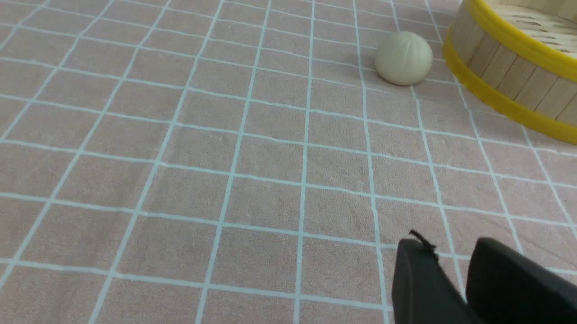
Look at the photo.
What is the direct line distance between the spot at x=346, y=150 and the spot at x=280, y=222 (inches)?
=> ~3.5 in.
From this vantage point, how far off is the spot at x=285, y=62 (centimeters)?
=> ~38.1 cm.
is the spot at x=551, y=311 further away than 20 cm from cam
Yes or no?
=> No.
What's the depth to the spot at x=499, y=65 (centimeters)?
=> ~35.8 cm.
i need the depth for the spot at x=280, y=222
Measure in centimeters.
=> ~25.4 cm.
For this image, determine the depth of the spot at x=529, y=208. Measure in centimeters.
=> ~30.3 cm.
